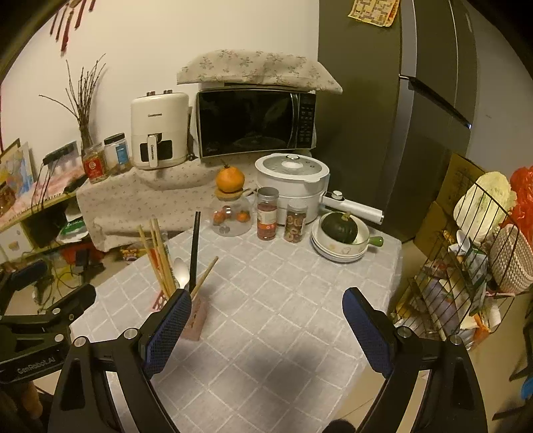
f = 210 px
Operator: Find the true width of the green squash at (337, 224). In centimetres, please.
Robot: 9.9
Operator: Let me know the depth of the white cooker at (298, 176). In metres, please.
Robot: 0.547
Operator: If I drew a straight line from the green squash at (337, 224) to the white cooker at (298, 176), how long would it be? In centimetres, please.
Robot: 16.8
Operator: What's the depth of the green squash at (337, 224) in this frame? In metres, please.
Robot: 0.512
